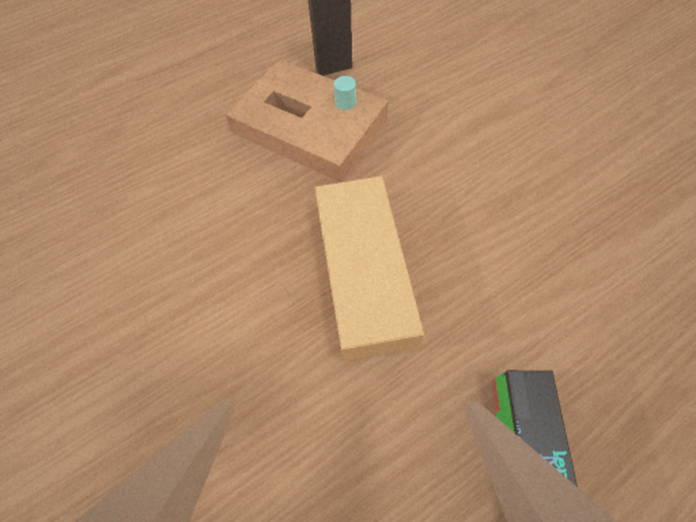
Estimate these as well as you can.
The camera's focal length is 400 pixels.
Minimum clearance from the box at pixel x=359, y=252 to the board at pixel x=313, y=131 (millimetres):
18 mm
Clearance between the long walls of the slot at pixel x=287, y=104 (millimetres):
12 mm
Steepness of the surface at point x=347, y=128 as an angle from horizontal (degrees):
0 deg
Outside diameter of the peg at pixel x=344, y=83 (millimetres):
13 mm
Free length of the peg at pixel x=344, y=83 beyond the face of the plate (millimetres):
15 mm
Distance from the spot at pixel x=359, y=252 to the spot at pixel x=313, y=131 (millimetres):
95 mm
